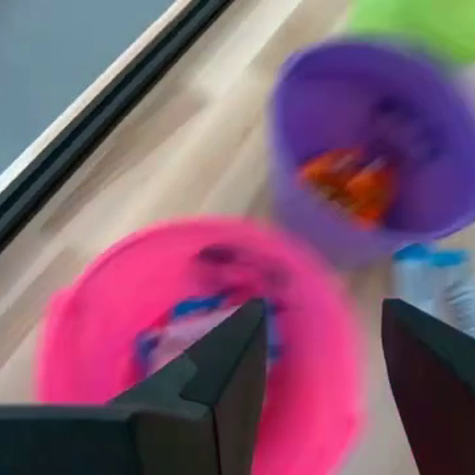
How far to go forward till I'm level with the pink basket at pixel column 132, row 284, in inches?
4.4 in
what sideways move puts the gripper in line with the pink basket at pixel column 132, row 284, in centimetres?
left 9.4 cm
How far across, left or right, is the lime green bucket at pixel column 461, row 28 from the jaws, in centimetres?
right 11.5 cm
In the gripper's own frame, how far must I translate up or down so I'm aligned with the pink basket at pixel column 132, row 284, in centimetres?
down 4.5 cm
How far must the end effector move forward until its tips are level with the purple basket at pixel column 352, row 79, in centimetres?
23.4 cm
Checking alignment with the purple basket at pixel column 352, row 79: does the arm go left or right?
right
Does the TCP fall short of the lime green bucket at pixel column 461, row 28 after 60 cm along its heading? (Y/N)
N
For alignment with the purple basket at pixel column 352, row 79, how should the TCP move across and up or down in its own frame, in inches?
right 1.4 in and up 2.4 in
